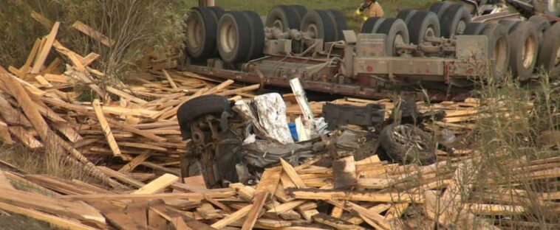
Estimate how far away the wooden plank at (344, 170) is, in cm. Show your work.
Edges: (346, 156), (346, 189)
Physical size ≈ 31.0 cm
Apparent size = 189 - 156 = 33 px
Focal length ≈ 900 px
Distance from the camera = focal length * physical size / apparent size = 900 * 31.0 / 33 = 845.5 cm
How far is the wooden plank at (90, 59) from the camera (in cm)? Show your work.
Edges: (82, 64), (98, 54)
Physical size ≈ 31.4 cm
Apparent size = sqrt((98 - 82)^2 + (64 - 54)^2) = 19 px
Distance from the camera = focal length * physical size / apparent size = 900 * 31.4 / 19 = 1487.4 cm
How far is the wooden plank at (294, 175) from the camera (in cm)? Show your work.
Edges: (280, 158), (303, 188)
Physical size ≈ 36.4 cm
Apparent size = sqrt((303 - 280)^2 + (188 - 158)^2) = 38 px
Distance from the camera = focal length * physical size / apparent size = 900 * 36.4 / 38 = 862.1 cm
